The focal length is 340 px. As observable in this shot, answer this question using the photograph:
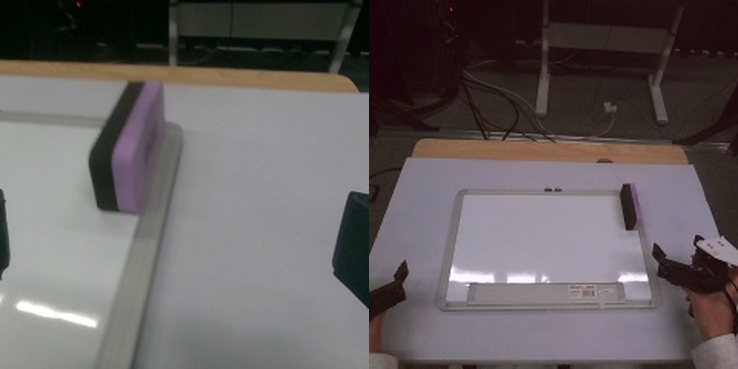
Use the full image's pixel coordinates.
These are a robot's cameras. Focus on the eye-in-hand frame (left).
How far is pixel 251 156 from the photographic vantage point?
11.67 inches

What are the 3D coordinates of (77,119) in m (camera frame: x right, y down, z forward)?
(-0.105, -0.064, 0.317)

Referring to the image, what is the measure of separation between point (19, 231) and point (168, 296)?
0.355 feet

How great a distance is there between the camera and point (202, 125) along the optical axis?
1.089 ft

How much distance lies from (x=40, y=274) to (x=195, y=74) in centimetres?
36.0

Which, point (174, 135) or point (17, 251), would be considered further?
point (174, 135)

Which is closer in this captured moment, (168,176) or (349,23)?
(168,176)

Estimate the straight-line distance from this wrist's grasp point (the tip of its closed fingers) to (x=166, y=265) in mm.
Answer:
106

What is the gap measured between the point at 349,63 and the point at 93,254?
215.9 centimetres

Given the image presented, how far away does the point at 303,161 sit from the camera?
0.953ft

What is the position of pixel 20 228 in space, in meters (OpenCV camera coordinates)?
(-0.112, 0.030, 0.214)

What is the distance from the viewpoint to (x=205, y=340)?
17.6 centimetres

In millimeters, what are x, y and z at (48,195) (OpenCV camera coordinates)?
(-102, 9, 238)

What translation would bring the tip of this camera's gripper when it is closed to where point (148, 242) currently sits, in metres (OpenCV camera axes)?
(-0.016, 0.030, 0.098)

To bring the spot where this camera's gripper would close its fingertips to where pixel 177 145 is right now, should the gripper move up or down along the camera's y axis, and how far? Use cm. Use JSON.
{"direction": "up", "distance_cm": 4.0}

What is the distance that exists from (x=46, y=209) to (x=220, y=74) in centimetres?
32.7

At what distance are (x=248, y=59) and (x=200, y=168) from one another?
189.0 cm

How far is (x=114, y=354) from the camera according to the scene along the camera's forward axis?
0.522 ft

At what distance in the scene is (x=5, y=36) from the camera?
1510mm

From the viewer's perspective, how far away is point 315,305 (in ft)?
0.641

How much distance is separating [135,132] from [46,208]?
8.5 cm

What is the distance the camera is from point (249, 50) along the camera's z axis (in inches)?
78.61

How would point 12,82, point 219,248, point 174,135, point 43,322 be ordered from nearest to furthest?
point 43,322 → point 219,248 → point 174,135 → point 12,82

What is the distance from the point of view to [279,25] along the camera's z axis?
1568 millimetres

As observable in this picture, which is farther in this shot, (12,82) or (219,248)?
(12,82)

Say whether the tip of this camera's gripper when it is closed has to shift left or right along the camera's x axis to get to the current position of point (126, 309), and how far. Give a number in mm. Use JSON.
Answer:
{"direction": "left", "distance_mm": 23}

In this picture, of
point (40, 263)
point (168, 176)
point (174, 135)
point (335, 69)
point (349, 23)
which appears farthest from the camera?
point (335, 69)
